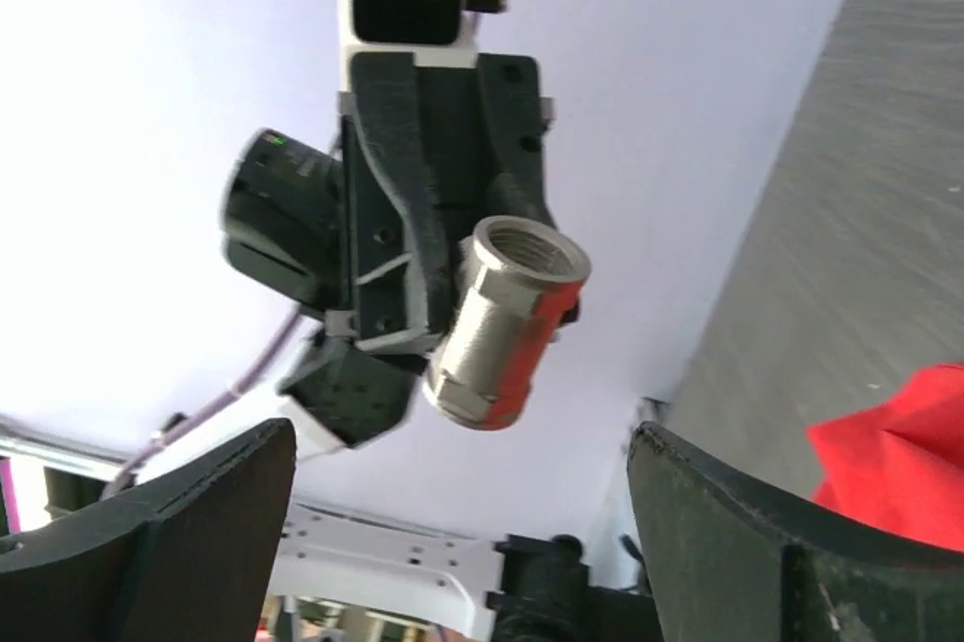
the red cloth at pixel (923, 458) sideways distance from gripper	175 millimeters to the right
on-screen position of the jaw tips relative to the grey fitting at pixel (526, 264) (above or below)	below
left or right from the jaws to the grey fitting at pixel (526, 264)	right
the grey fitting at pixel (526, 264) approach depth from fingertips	21 millimeters
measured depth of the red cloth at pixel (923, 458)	237 millimeters
